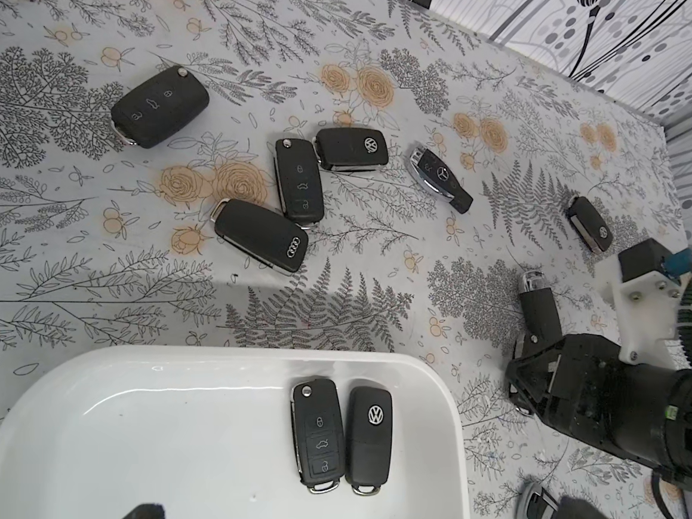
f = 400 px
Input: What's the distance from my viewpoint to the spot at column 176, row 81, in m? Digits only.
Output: 0.300
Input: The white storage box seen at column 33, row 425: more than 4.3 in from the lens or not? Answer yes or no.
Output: Yes
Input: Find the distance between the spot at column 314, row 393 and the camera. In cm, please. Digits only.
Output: 27.5
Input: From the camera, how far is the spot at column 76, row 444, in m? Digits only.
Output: 0.226
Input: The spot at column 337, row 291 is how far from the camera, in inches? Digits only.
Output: 12.8
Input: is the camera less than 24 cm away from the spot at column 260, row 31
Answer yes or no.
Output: No
